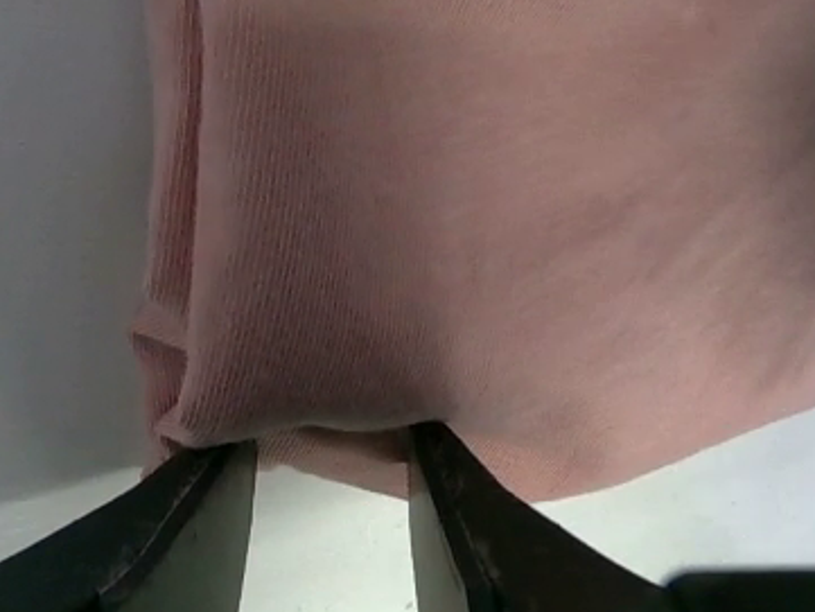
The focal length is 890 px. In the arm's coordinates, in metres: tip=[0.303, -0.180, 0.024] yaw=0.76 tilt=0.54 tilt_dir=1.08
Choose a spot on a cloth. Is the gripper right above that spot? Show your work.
Cloth: pixel (513, 48)
Where the gripper would land: (328, 435)
Error right in the picture: about 0.032 m
Error up in the picture: about 0.060 m
Picture right, in the arm's axes = (cos(yaw), sin(yaw)) = (cos(0.76), sin(0.76)) = (0.725, 0.689)
Picture up, in the arm's axes = (-sin(yaw), cos(yaw)) = (-0.689, 0.725)
Move = error right * picture right + error up * picture up = 0.032 * (0.725, 0.689) + 0.060 * (-0.689, 0.725) = (-0.018, 0.066) m
New position = tip + move = (0.303, -0.180) + (-0.018, 0.066) = (0.285, -0.114) m
Length of the move = sqrt((-0.018)^2 + 0.066^2) = 0.068 m
Lined up (within 0.02 m)? 0.068 >= 0.02, so no
